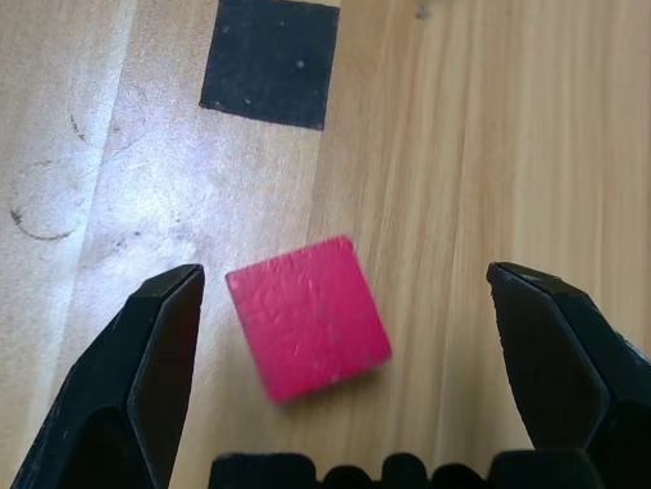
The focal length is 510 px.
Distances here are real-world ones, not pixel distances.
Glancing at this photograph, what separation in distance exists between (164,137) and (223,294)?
6.4 centimetres

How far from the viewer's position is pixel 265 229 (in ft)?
0.62

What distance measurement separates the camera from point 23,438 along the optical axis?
158 millimetres

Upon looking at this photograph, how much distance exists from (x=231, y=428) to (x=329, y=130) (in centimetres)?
11.7

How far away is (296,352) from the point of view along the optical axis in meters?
0.14

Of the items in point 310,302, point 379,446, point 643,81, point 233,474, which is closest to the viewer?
point 233,474

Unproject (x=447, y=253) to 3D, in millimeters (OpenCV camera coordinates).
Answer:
(47, 4, 195)

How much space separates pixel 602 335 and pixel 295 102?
146 mm

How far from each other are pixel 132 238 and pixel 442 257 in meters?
0.12

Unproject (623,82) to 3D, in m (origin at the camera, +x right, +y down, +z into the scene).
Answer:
(0.128, -0.069, 0.225)

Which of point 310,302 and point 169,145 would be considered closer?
point 310,302

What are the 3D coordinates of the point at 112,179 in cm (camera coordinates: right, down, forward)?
(-7.9, -2.4, 18.3)

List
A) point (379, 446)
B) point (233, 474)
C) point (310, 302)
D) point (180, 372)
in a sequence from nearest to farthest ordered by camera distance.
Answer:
point (233, 474), point (180, 372), point (310, 302), point (379, 446)

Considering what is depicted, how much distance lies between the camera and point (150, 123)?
19.0 centimetres

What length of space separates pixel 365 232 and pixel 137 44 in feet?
0.38

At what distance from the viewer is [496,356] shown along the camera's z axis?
18.9 centimetres

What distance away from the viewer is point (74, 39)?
7.51 inches

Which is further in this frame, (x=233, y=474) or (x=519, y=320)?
(x=519, y=320)

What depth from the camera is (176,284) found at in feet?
0.35

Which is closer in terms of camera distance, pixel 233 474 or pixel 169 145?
pixel 233 474

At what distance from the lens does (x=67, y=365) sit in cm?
16.6

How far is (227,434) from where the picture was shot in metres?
0.17

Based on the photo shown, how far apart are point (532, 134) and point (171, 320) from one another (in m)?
0.17
